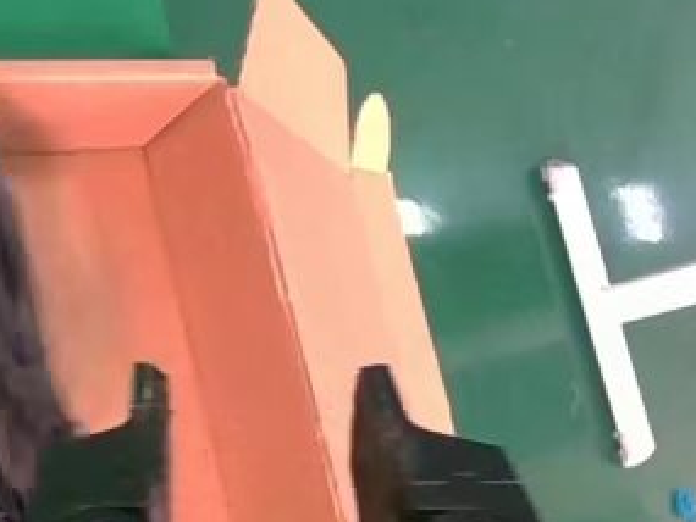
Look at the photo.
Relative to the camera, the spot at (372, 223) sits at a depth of 19.1 inches.
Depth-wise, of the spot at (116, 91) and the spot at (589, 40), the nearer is the spot at (116, 91).
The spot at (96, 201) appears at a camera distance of 13.4 inches.
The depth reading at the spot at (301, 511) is 12.2 inches.
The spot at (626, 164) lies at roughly 70.4 inches from the camera.
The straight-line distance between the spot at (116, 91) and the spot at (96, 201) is 1.7 inches.
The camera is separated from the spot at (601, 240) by 66.4 inches.
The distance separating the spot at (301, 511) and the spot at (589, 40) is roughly 62.9 inches.
